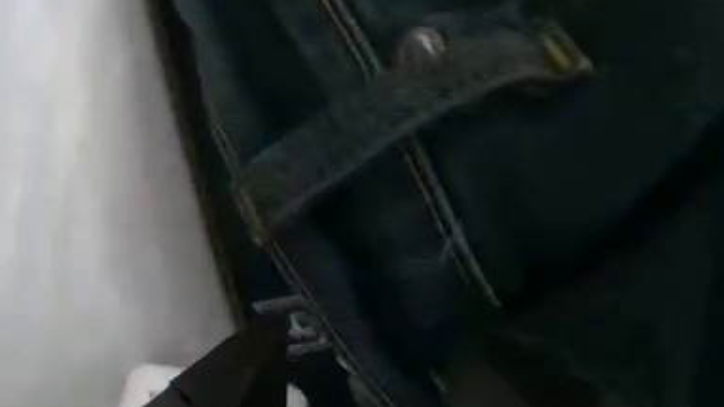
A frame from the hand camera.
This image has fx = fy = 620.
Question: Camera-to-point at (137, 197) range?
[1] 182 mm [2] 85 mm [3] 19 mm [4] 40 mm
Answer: 1

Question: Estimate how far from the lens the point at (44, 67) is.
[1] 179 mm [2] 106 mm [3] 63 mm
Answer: 1

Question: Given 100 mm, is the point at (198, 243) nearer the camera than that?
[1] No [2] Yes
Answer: 1

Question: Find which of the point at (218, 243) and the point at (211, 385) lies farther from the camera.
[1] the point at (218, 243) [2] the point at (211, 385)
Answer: 1

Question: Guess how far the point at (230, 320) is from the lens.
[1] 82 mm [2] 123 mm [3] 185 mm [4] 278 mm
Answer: 3

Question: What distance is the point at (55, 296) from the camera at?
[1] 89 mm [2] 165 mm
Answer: 2

